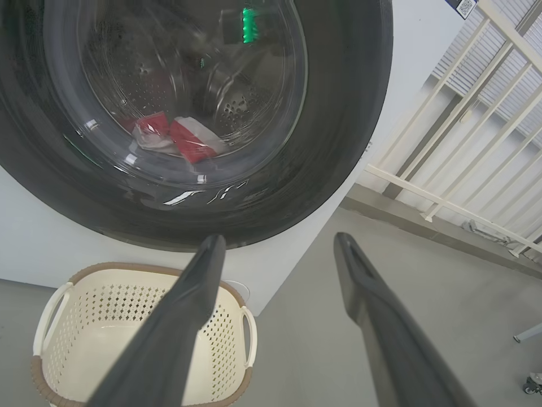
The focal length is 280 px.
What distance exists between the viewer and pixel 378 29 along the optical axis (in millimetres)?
294

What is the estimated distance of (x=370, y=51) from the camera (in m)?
0.309

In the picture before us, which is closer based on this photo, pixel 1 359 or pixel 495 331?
pixel 1 359

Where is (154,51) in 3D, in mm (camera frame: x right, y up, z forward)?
(-161, 212, 391)

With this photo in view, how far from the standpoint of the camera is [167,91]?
43.3 cm

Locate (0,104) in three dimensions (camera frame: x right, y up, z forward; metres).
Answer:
(-0.302, 0.111, 0.305)

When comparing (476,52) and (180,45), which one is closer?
(180,45)

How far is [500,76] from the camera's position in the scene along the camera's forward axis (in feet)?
4.534

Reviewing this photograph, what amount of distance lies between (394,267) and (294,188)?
3.436ft

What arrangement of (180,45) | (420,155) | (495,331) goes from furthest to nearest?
1. (420,155)
2. (495,331)
3. (180,45)

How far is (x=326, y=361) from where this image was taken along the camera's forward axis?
670 mm

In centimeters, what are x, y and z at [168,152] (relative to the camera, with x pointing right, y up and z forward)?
(-17.5, 8.7, 47.9)

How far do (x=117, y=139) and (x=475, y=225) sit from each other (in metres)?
2.337

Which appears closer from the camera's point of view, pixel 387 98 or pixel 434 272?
pixel 387 98

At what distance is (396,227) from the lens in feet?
5.499

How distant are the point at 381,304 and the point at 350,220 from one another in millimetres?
1451

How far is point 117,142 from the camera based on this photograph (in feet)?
1.355

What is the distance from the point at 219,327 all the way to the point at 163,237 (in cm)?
25.1

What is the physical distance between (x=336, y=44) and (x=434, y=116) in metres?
1.542

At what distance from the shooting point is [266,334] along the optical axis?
0.659 meters

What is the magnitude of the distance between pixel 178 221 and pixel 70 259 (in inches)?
8.85

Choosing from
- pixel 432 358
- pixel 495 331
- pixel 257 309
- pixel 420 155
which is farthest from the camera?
pixel 420 155

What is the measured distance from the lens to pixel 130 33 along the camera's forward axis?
371mm
